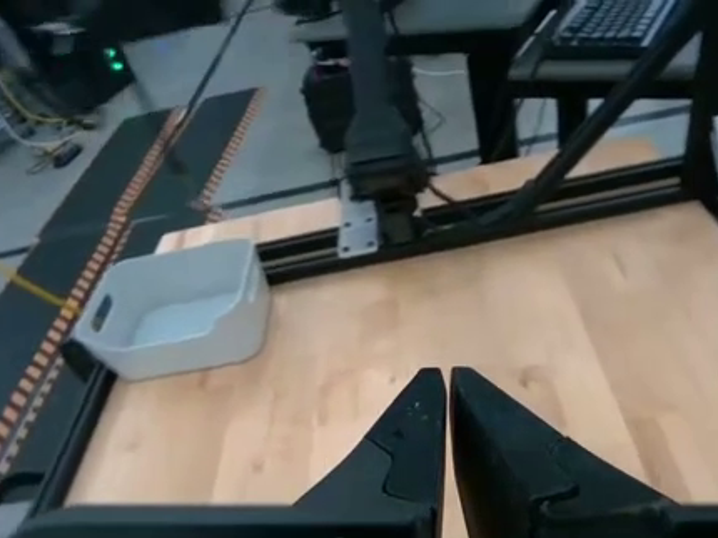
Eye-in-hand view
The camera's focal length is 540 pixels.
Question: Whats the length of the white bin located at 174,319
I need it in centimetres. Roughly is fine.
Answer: 22 cm.

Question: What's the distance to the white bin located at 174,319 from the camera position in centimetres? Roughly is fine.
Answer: 67 cm.

